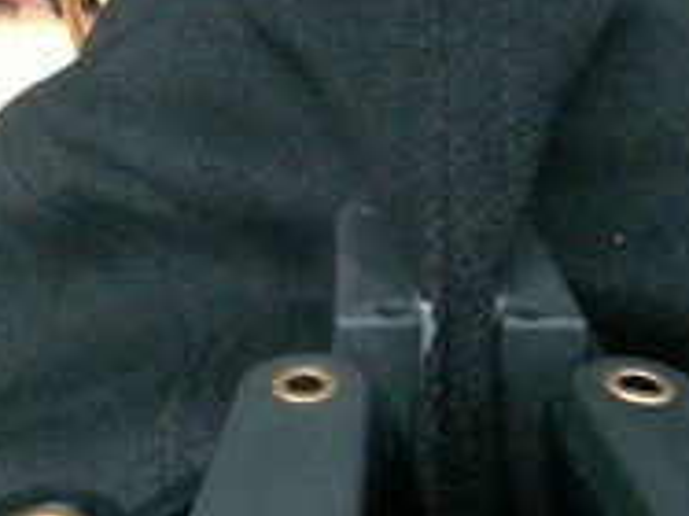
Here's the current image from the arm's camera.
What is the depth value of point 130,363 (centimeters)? Around 11.6 centimeters.
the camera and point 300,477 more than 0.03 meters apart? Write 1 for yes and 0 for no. 1
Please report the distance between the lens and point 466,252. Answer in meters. Somewhere near 0.088 meters.
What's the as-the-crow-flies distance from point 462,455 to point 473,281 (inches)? Just about 0.7 inches.
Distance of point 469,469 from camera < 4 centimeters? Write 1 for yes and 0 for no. 0
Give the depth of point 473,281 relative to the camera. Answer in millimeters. It's about 87 millimeters away.
